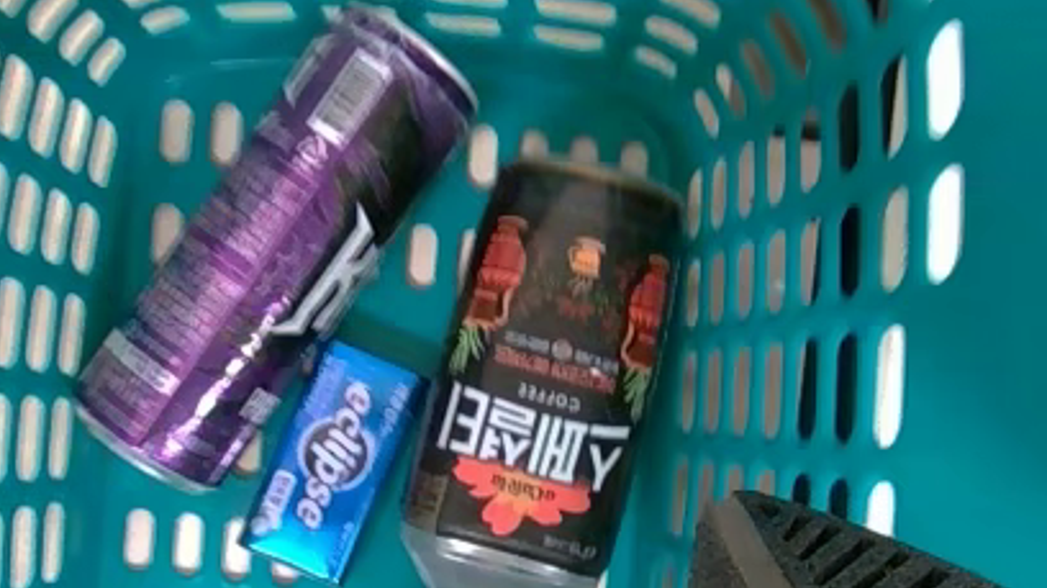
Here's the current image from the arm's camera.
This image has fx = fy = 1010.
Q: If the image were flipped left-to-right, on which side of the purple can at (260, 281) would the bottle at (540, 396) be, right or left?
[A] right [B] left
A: [B] left
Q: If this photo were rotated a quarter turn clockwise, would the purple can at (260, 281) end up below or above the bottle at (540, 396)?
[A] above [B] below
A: [A] above
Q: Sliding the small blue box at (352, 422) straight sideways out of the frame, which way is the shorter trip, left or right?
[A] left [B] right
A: [A] left
